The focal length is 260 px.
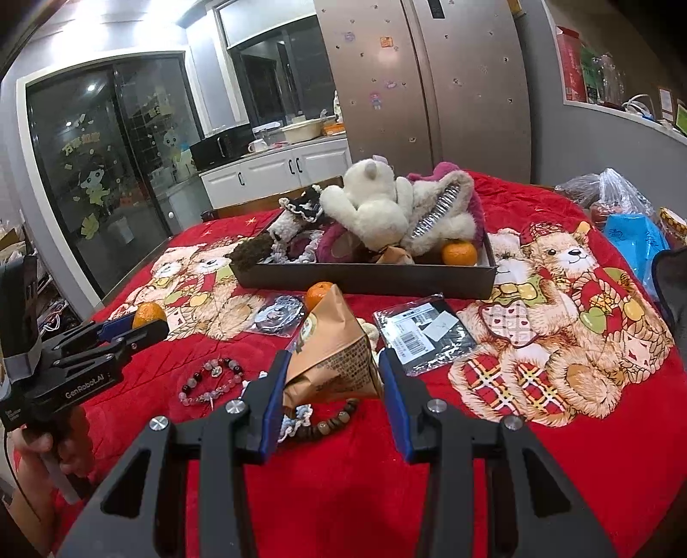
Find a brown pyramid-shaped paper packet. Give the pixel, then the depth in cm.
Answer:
(333,351), 9.6 cm

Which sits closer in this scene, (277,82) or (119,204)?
(119,204)

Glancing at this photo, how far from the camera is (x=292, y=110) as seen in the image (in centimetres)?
183.5

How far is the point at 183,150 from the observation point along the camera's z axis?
1.770 metres

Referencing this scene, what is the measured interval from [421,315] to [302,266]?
13.6 cm

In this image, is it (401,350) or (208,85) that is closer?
(401,350)

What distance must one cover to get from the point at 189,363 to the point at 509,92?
140.5 cm

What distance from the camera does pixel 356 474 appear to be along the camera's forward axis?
14.2cm

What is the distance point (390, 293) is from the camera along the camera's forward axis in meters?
0.272

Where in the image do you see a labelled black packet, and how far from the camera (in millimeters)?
(425, 332), 216 millimeters

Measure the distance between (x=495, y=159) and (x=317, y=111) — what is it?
144.6 cm

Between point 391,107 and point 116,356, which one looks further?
point 391,107

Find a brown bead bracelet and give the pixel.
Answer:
[330, 423]

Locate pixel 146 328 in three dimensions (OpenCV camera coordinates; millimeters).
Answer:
(-153, 33, 170)

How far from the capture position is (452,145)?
991 millimetres

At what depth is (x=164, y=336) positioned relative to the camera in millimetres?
184

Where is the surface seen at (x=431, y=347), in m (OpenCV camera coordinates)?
(0.078, 0.050, 0.203)

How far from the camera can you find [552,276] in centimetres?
23.0

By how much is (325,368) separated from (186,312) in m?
0.314

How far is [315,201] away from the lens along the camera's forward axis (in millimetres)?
329
